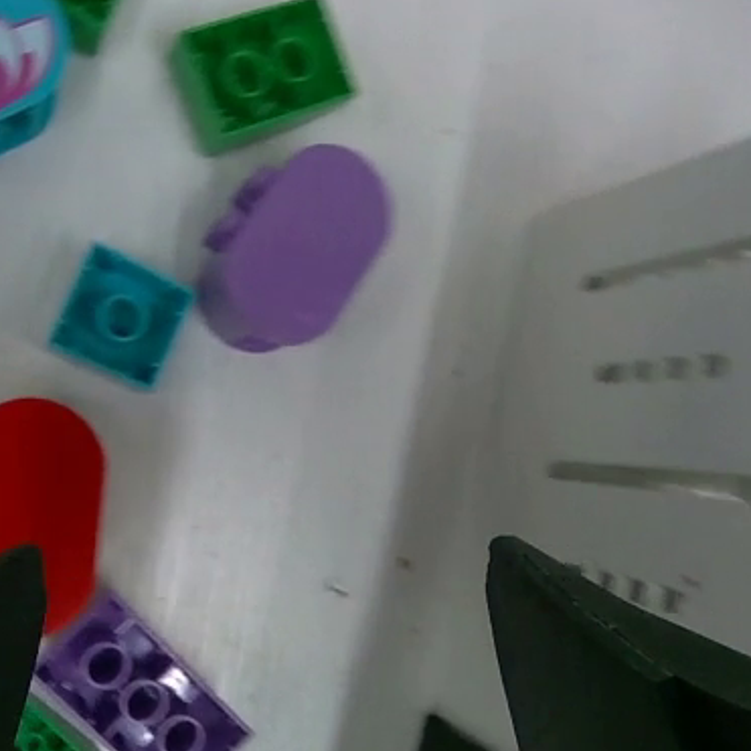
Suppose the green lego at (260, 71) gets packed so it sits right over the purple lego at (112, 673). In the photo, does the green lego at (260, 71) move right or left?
left
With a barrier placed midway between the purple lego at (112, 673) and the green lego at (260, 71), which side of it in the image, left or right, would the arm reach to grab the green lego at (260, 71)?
right
